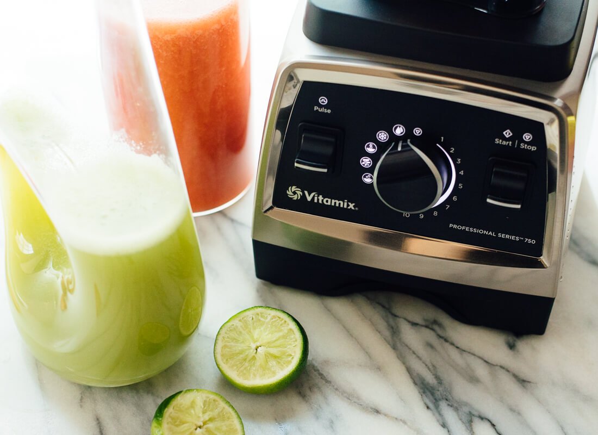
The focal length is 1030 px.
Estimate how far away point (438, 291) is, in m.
0.653
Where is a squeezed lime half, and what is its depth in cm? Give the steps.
Location: (261, 349)
Edge pixels: (214, 355), (307, 345)
Size in pixels = sqrt((307 - 214)^2 + (355 - 345)^2) = 94 px
True size ≈ 5.7 cm
Depth = focal length * true size / size in pixels = 1030 * 5.7 / 94 = 62.5 cm
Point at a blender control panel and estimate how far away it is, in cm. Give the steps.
Location: (416, 167)
Edge pixels: (285, 138), (545, 194)
Size in pixels = sqrt((545 - 285)^2 + (194 - 138)^2) = 266 px
True size ≈ 15.2 cm
Depth = focal length * true size / size in pixels = 1030 * 15.2 / 266 = 58.9 cm
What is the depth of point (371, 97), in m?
0.575
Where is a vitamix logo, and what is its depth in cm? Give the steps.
Location: (318, 198)
Edge pixels: (286, 191), (356, 207)
Size in pixels = sqrt((356 - 286)^2 + (207 - 191)^2) = 72 px
True size ≈ 4.4 cm
Depth = focal length * true size / size in pixels = 1030 * 4.4 / 72 = 62.9 cm
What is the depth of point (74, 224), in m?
0.543
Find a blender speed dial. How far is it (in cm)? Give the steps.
Location: (413, 175)
Edge pixels: (374, 188), (453, 162)
Size in pixels = sqrt((453 - 374)^2 + (188 - 162)^2) = 83 px
True size ≈ 4.7 cm
Depth = focal length * true size / size in pixels = 1030 * 4.7 / 83 = 58.3 cm
